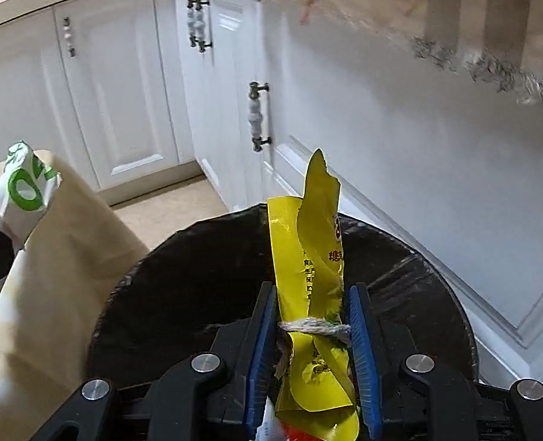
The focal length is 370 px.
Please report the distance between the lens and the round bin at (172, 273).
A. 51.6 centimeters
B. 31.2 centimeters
B
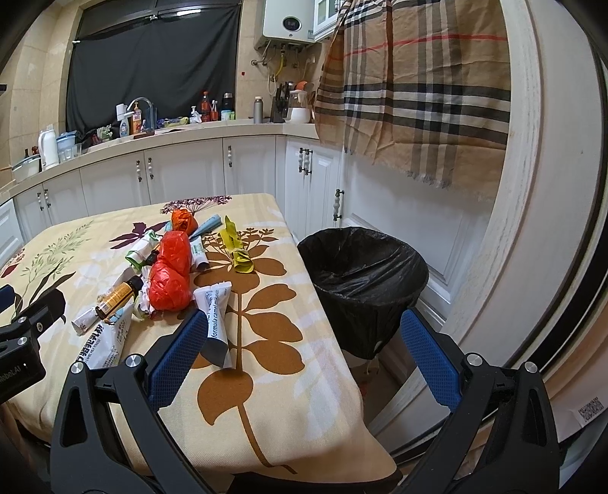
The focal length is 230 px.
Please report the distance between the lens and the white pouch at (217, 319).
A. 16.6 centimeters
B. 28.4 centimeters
A
